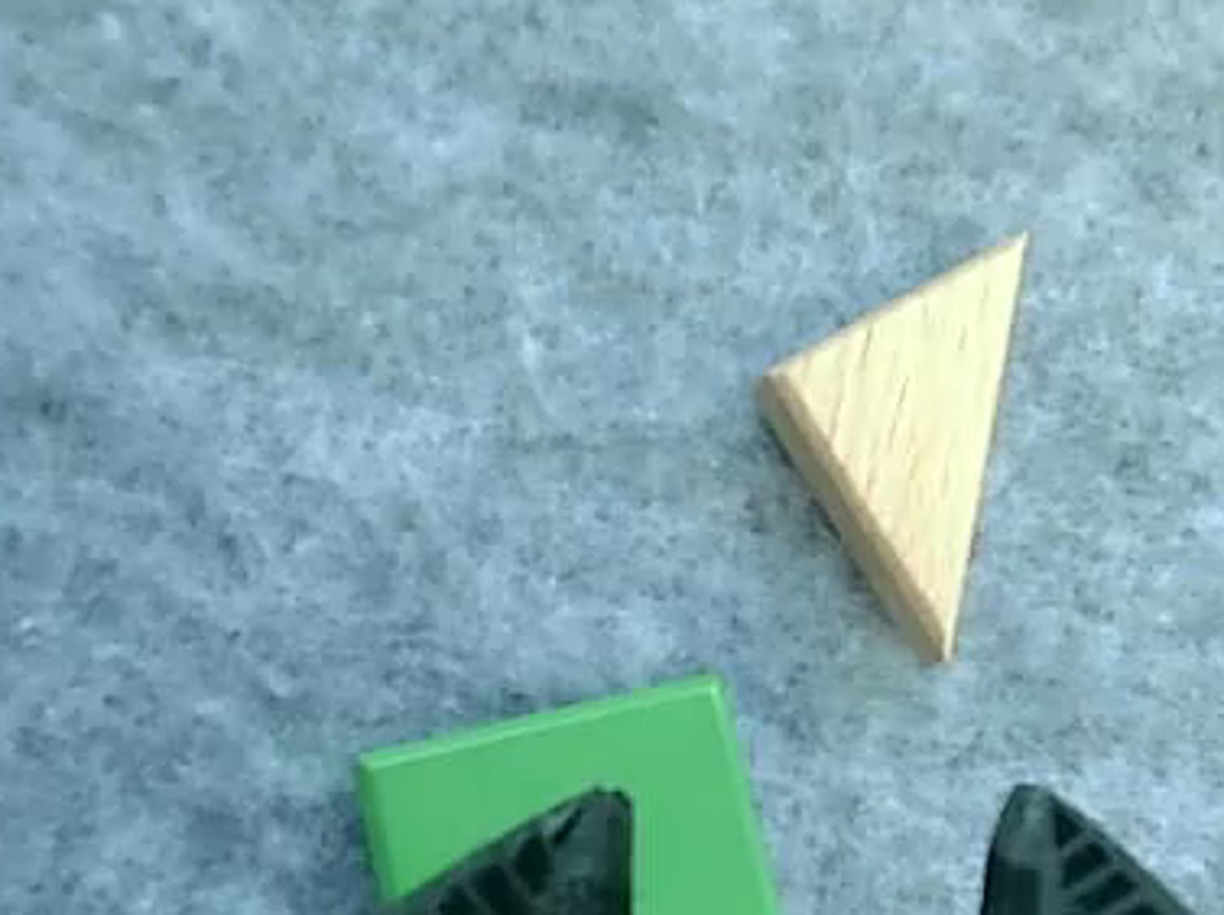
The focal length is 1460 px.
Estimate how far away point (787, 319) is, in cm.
16.0
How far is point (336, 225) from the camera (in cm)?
15.1
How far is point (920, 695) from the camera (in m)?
0.15
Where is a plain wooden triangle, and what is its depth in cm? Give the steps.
Pixel: (884, 413)
Edges: (763, 410), (989, 451)
Size in pixels = √((989 − 763)² + (451 − 410)²) = 230 px
Physical size ≈ 2.4 cm
Depth = focal length × physical size ÷ size in pixels = 1460 × 2.4 ÷ 230 = 15.2 cm
